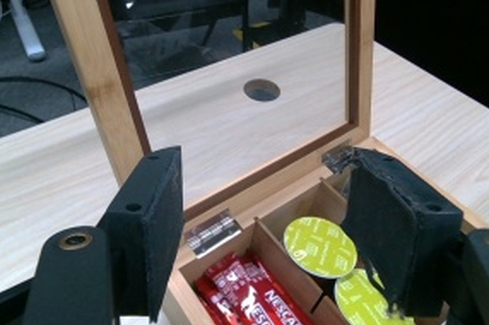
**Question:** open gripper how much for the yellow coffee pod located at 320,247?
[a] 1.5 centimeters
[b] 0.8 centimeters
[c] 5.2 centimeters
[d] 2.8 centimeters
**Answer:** c

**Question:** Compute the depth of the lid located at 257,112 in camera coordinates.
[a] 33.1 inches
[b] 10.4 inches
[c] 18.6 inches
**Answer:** b

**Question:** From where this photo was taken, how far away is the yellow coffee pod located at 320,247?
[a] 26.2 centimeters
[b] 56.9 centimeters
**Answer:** a

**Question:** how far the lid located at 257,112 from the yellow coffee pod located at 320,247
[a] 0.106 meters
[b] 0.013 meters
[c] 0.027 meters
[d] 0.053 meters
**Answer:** a

